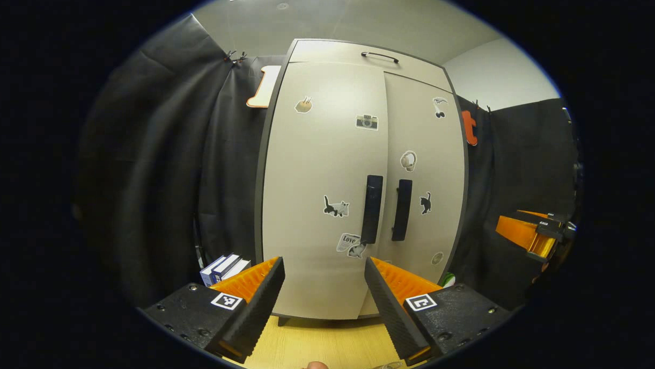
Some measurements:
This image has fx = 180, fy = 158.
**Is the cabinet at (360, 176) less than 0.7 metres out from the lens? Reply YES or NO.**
YES

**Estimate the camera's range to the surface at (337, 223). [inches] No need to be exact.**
12 inches

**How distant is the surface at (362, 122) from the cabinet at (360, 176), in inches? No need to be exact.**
5 inches

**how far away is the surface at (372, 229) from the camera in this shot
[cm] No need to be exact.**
30 centimetres

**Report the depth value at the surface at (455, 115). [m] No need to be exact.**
0.35 metres

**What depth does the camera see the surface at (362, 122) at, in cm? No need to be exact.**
32 centimetres

